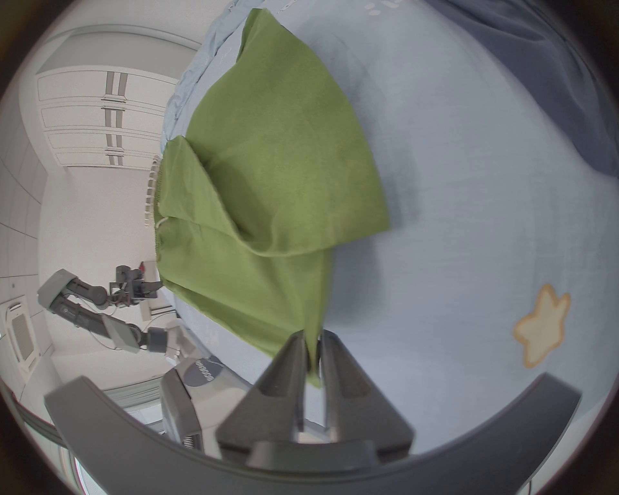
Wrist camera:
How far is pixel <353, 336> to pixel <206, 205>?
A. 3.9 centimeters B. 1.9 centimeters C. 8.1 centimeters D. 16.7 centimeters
D.
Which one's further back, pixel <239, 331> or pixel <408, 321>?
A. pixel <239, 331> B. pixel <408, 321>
A.
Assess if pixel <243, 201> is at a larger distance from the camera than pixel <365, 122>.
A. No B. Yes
B.
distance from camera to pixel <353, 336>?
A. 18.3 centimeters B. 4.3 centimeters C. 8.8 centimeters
C.
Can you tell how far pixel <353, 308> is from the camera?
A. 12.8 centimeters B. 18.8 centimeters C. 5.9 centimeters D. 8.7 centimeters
D.
